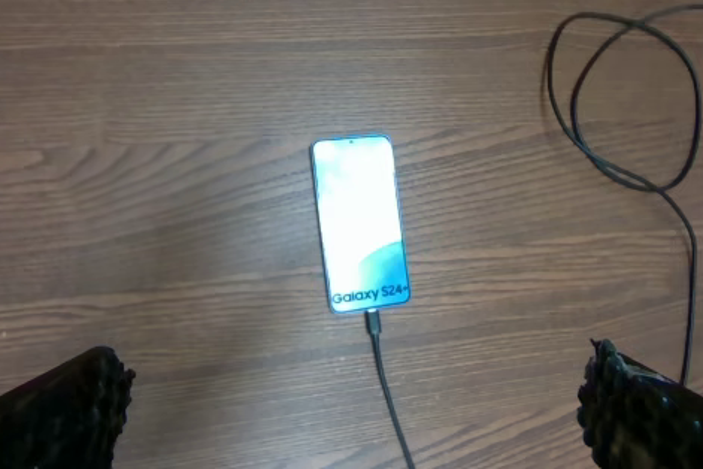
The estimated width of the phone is 7 cm.
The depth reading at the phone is 45 cm.
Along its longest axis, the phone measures 16 cm.
